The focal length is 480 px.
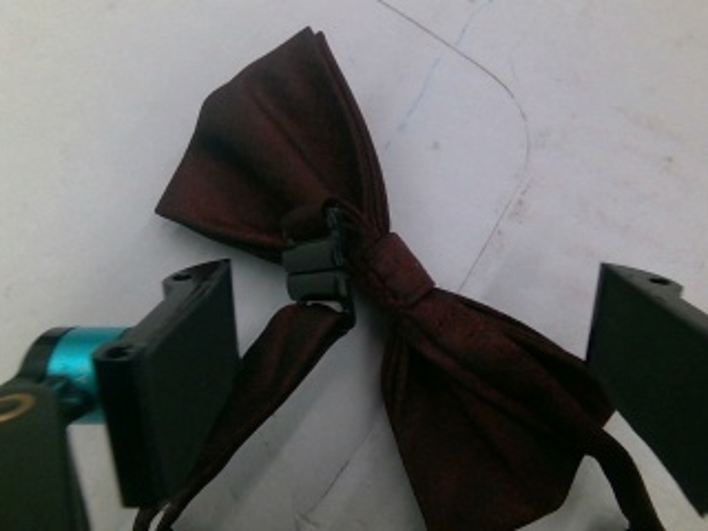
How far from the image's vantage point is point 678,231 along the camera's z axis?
0.426ft

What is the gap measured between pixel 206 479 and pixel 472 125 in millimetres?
112

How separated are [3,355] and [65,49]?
83 mm

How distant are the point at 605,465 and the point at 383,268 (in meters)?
0.058

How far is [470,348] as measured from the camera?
9.0cm

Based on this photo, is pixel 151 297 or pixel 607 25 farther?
pixel 607 25

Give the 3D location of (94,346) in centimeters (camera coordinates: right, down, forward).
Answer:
(-3.7, 1.1, 6.9)

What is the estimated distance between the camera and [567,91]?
137 mm

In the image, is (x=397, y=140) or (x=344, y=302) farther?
(x=397, y=140)

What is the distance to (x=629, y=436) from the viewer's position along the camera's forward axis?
107mm

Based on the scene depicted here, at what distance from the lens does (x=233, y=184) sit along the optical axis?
0.102 m

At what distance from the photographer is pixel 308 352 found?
0.093m

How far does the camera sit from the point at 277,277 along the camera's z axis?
12.0 centimetres

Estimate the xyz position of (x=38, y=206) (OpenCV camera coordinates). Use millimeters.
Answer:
(-81, -15, 124)

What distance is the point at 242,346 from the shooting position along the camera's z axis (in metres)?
0.117

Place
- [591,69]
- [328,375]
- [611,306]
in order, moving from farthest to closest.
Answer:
[591,69] > [328,375] > [611,306]

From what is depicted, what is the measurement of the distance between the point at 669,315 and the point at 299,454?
83mm
